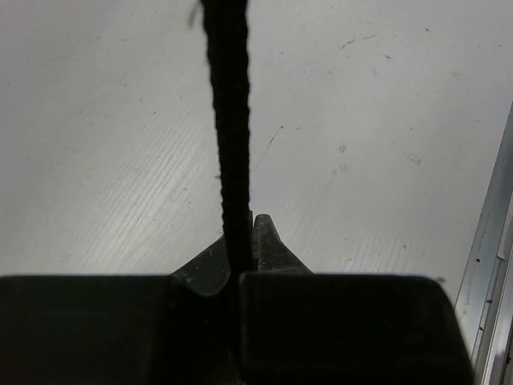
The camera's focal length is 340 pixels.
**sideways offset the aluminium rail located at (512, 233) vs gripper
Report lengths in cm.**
17.5 cm right.

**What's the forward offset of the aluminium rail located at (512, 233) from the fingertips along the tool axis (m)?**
Approximately 0.039 m.

